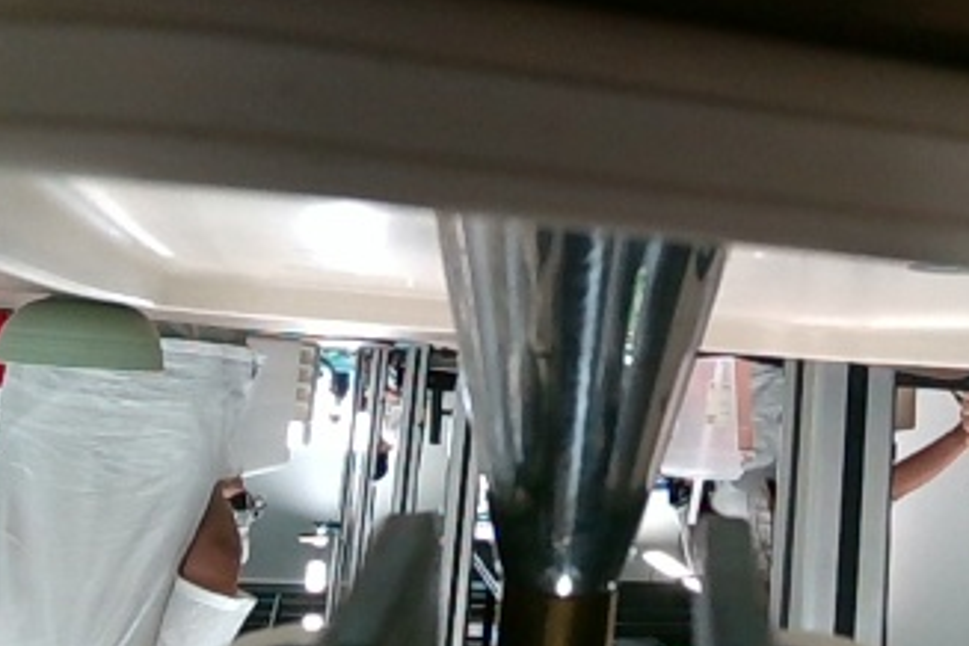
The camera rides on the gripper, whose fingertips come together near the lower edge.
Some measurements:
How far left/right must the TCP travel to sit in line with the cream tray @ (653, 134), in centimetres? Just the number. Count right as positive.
1.1
